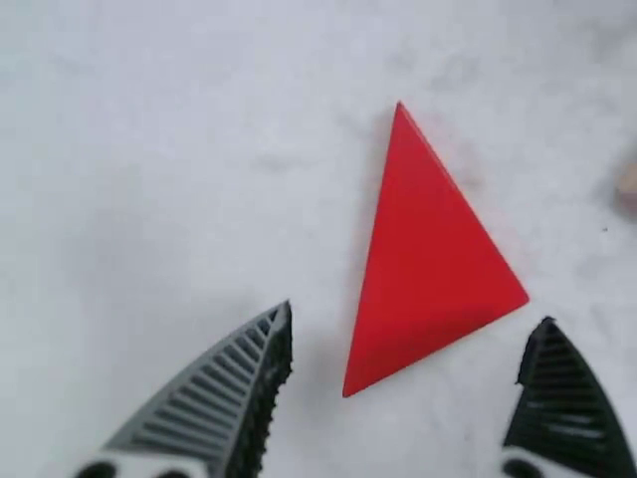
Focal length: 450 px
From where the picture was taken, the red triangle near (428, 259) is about 0.138 meters away.
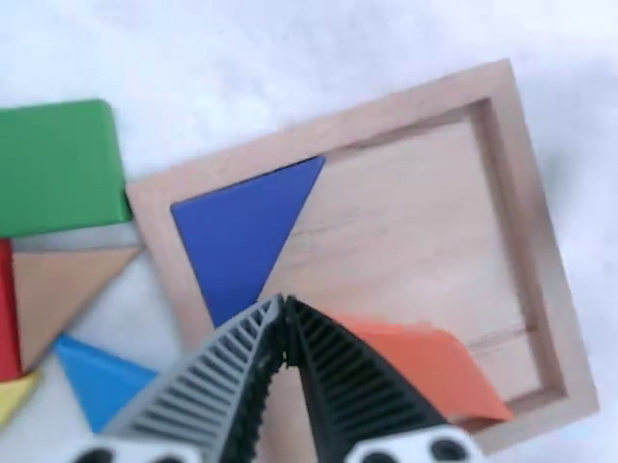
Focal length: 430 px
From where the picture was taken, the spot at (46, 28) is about 0.128 meters away.
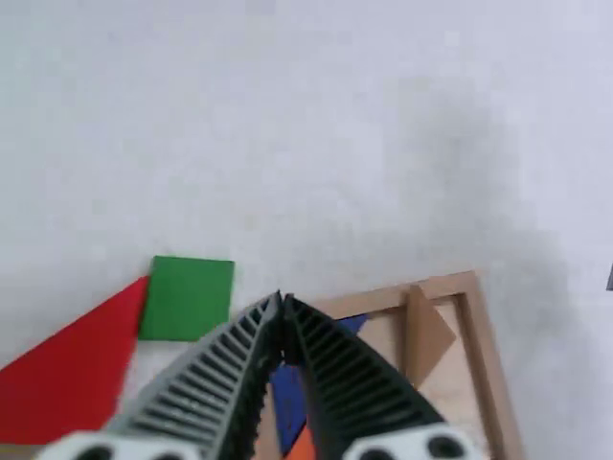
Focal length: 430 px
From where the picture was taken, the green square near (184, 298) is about 0.183 meters away.
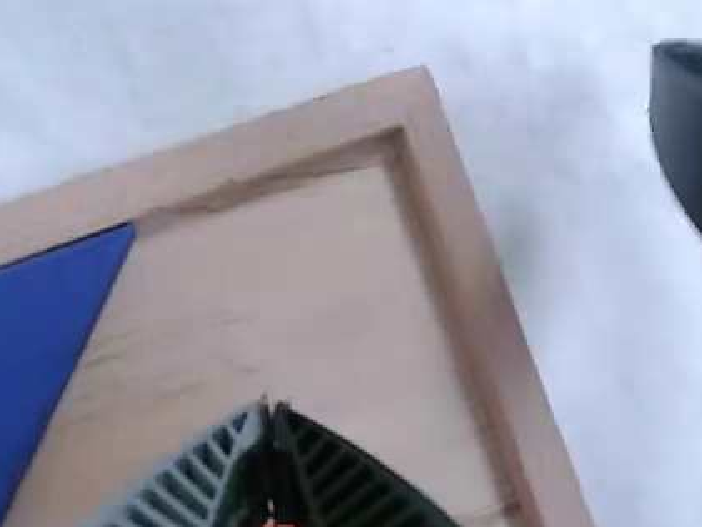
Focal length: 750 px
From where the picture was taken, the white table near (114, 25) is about 0.143 meters away.
